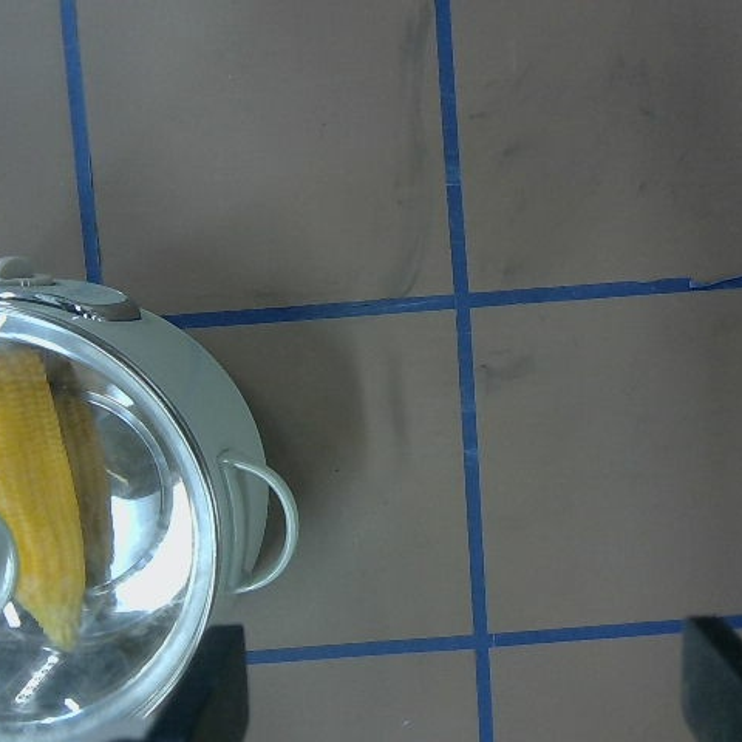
Horizontally, the corn at (19, 456) is offset from the gripper to the left.
